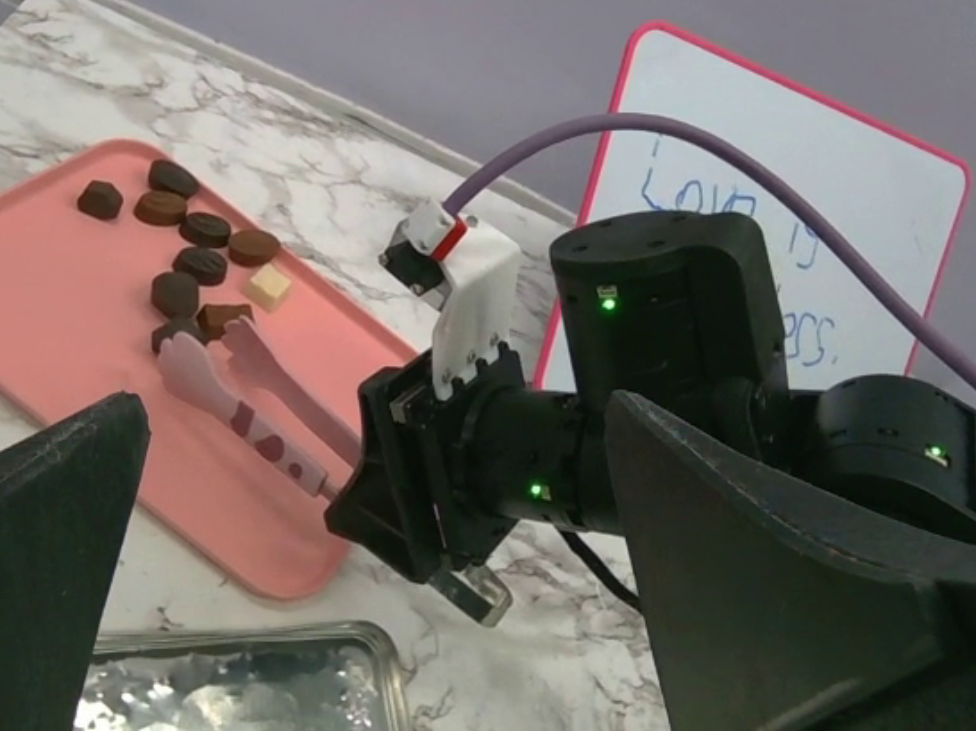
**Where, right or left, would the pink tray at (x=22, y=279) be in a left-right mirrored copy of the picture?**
right

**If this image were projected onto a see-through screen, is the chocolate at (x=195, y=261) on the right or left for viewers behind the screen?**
right

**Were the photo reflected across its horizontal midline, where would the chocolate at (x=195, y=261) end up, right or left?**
left

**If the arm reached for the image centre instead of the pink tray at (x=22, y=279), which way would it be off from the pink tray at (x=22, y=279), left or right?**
right

